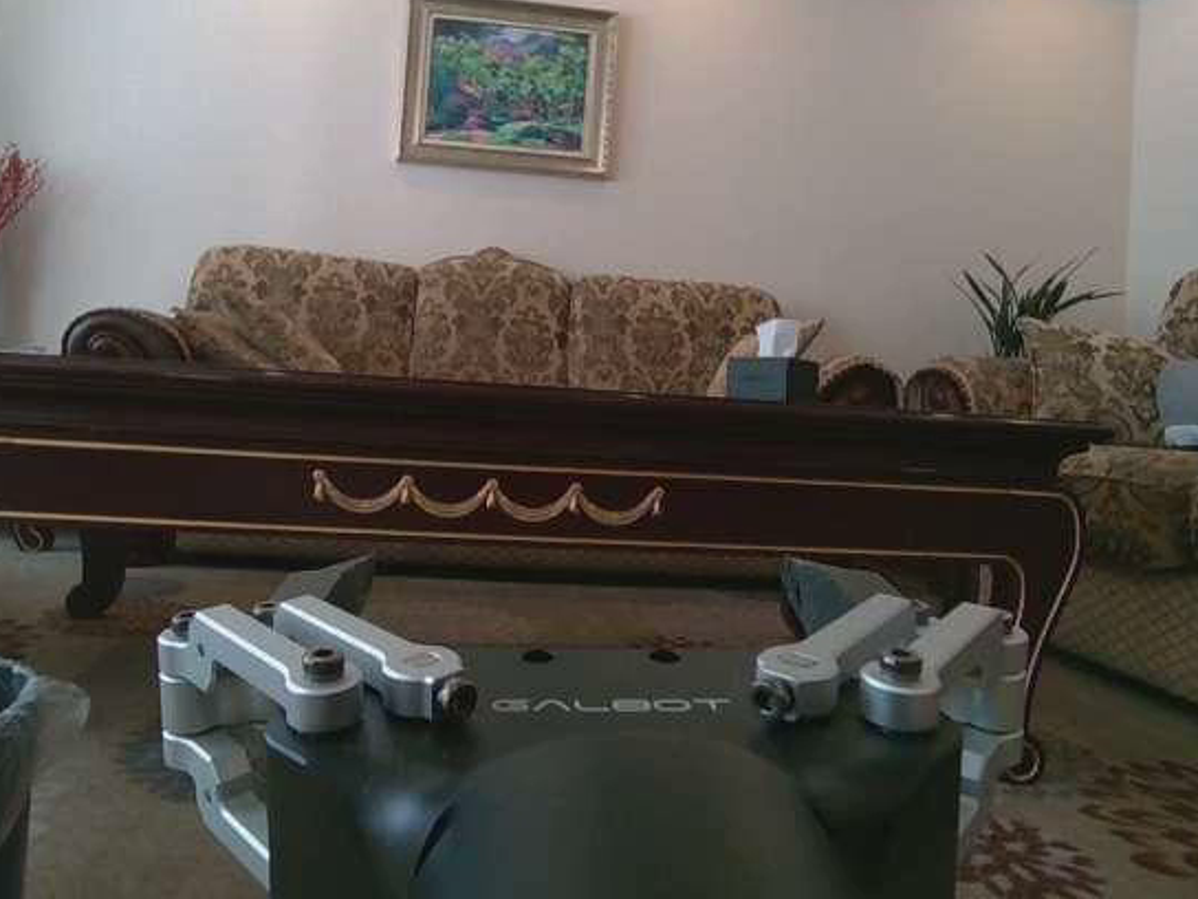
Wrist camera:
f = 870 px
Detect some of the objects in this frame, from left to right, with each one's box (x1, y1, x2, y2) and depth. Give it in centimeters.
- brown floral sofa: [62, 247, 901, 575]; 292.7 cm
- patterned cushion: [172, 308, 341, 372]; 235.4 cm
- patterned cushion: [187, 247, 416, 377]; 287.3 cm
- patterned cushion: [410, 249, 570, 386]; 292.6 cm
- patterned cushion: [568, 275, 780, 394]; 293.6 cm
- tissue box: [727, 357, 819, 403]; 147.9 cm
- green potted plant: [956, 249, 1121, 357]; 319.5 cm
- patterned cushion: [1020, 319, 1169, 445]; 198.1 cm

